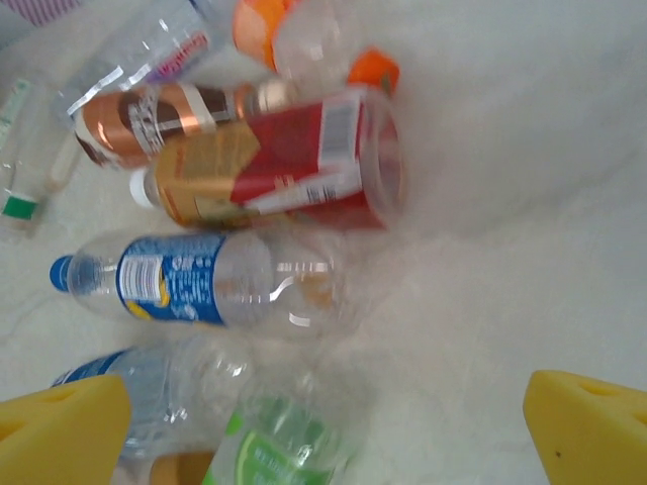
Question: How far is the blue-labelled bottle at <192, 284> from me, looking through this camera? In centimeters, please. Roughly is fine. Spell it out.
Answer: Twenty-one centimetres.

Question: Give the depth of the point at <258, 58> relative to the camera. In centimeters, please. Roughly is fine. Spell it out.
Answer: Twenty-seven centimetres.

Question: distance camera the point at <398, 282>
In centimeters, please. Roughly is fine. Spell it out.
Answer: Twenty-two centimetres.

